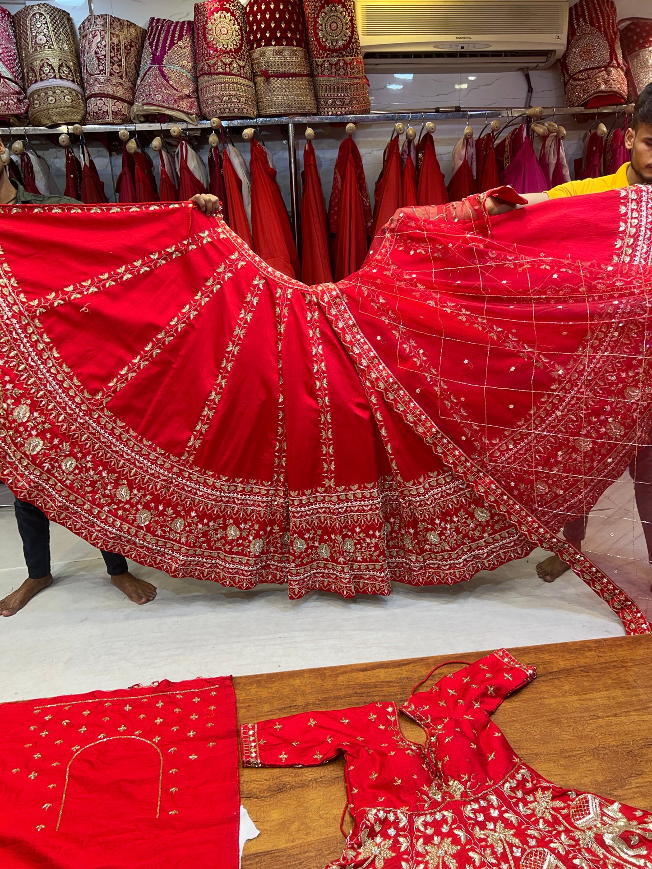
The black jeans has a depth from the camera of 9 ft.
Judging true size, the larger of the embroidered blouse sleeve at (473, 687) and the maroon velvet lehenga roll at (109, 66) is the maroon velvet lehenga roll.
